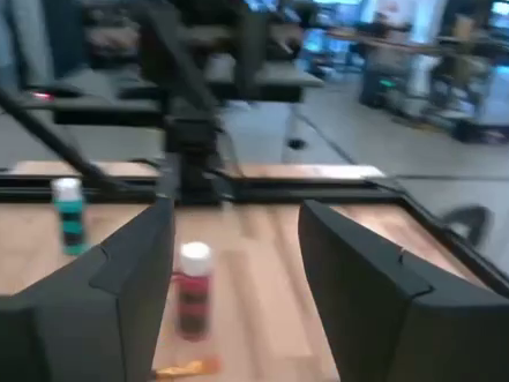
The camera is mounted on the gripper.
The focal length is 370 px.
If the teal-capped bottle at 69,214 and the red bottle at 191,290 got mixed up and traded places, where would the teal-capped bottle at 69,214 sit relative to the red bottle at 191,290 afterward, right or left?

Right.

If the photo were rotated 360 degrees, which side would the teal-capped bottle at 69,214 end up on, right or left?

Left.

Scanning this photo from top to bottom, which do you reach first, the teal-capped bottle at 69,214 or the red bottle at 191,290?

The teal-capped bottle.

